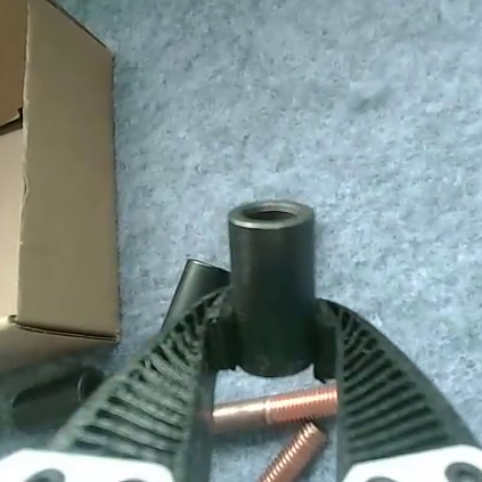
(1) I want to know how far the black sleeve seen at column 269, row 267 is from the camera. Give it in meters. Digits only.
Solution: 0.107
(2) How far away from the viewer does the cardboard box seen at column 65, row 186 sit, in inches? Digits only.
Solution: 8.1
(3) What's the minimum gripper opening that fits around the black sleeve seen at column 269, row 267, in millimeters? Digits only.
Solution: 18
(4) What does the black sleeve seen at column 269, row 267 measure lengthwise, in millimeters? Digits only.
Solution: 39
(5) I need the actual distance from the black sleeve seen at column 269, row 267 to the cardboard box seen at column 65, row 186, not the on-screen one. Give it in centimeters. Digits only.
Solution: 13.5
